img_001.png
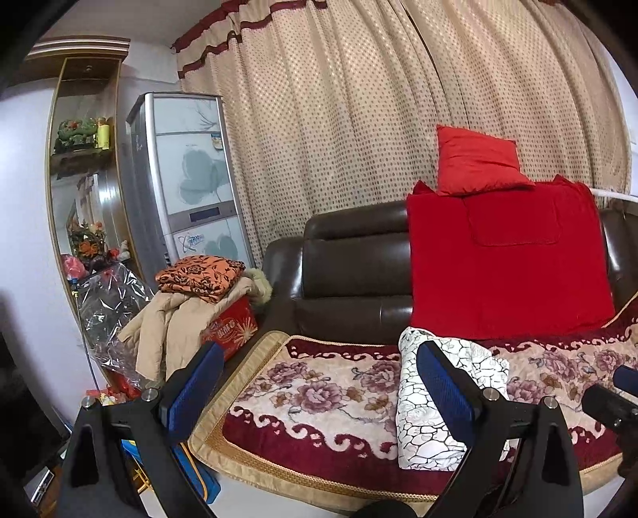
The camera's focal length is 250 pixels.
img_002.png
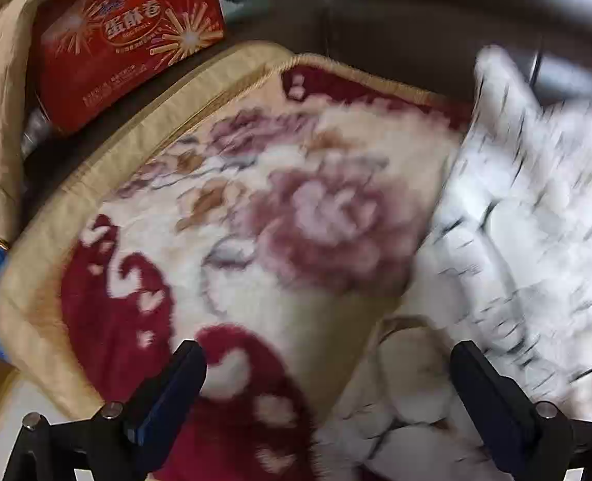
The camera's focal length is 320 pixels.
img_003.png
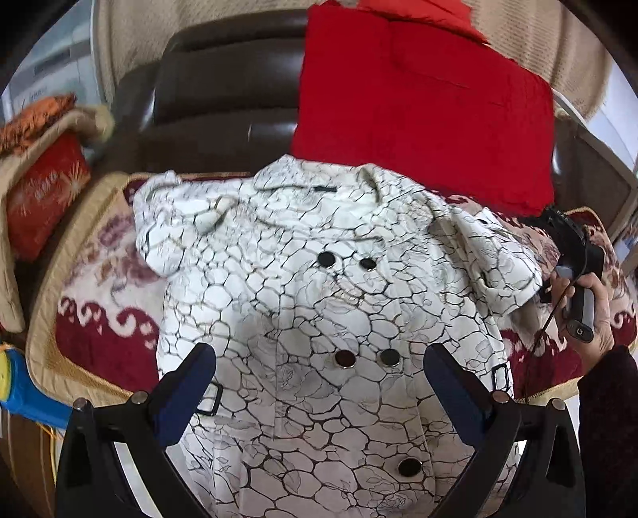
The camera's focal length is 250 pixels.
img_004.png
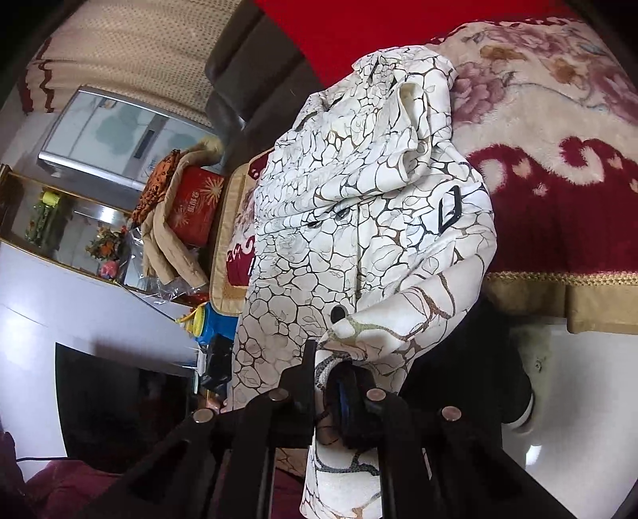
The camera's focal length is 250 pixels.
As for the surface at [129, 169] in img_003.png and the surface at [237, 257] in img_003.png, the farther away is the surface at [129, 169] in img_003.png.
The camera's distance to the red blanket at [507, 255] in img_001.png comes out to 65.3 cm.
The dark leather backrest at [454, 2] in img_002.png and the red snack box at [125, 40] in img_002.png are 47.5 cm apart.
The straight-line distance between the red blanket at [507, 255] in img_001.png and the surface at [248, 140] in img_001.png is 132.3 cm.
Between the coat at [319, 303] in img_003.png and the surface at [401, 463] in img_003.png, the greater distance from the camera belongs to the coat at [319, 303] in img_003.png.
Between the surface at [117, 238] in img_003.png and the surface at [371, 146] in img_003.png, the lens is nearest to the surface at [117, 238] in img_003.png.
